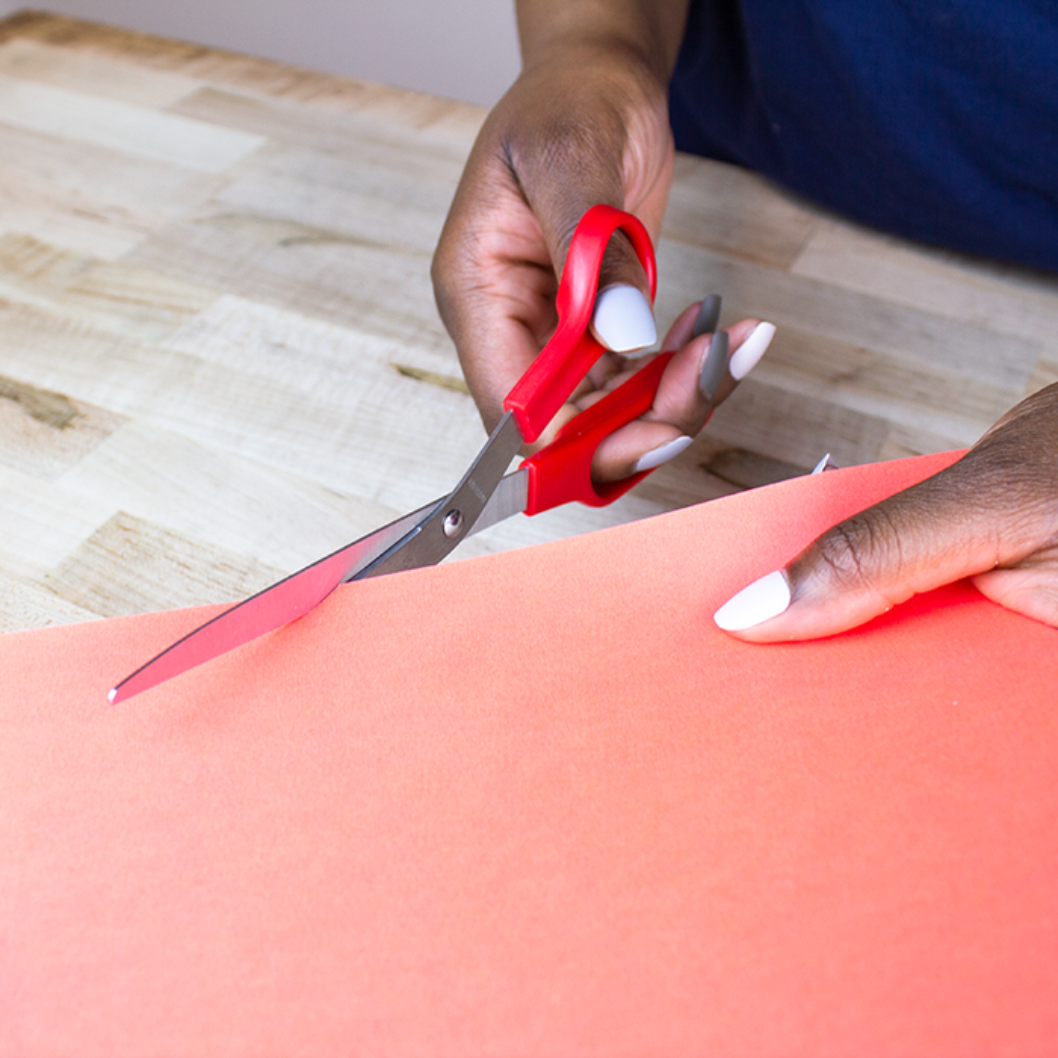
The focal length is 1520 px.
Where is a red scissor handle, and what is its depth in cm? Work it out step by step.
Location: (573, 321)
Endpoints: (525, 439), (621, 212)
Size in pixels = sqrt((621 - 525)^2 + (439 - 212)^2) = 246 px
True size: about 6.6 cm
Depth = focal length * true size / size in pixels = 1520 * 6.6 / 246 = 40.8 cm
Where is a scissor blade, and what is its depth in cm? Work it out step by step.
Location: (303, 591)
Endpoints: (109, 697), (526, 473)
Size in pixels = sqrt((526 - 109)^2 + (697 - 473)^2) = 473 px
True size: about 10.9 cm
Depth = focal length * true size / size in pixels = 1520 * 10.9 / 473 = 35.0 cm
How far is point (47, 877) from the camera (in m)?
0.320
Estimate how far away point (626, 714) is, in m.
0.346
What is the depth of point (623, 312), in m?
0.406
